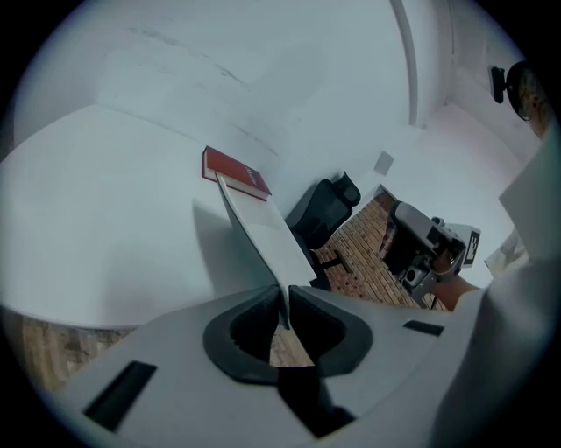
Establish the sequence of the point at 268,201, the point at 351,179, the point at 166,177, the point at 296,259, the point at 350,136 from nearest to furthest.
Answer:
the point at 166,177
the point at 296,259
the point at 268,201
the point at 350,136
the point at 351,179

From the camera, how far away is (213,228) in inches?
9.56

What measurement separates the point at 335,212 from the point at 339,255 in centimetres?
37.6

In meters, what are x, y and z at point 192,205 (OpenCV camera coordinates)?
(-0.181, -0.037, 0.237)

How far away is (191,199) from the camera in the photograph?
24.5 centimetres

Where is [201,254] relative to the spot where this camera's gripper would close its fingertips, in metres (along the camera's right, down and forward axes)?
(-0.138, -0.003, 0.083)

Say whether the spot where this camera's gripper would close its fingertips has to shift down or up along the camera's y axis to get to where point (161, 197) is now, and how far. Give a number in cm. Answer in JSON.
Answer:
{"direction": "up", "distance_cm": 10.1}

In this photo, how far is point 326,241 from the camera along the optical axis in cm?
118.3

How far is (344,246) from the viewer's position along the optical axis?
4.636 ft

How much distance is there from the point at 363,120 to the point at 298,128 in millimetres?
489

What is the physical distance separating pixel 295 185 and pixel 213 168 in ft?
2.087

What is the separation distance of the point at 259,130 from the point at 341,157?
2.043ft

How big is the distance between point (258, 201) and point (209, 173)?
0.614 feet

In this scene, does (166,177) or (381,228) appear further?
(381,228)

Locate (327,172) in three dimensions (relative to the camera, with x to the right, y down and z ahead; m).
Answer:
(0.340, -0.374, 0.907)

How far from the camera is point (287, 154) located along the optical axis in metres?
0.658

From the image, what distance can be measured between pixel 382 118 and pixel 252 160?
99.1 cm

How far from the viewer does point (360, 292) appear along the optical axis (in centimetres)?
120.7

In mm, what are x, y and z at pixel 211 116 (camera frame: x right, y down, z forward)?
(-259, -399, 378)

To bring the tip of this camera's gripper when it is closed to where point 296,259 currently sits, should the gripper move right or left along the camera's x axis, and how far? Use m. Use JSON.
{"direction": "right", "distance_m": 0.038}

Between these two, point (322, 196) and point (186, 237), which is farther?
point (322, 196)

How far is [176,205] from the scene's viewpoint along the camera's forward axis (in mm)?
208

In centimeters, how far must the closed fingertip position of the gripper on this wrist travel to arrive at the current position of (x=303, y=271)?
26.5

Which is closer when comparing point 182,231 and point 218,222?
point 182,231

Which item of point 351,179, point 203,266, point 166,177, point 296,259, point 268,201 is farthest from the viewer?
point 351,179

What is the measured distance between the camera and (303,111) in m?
0.498

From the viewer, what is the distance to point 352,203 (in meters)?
1.039
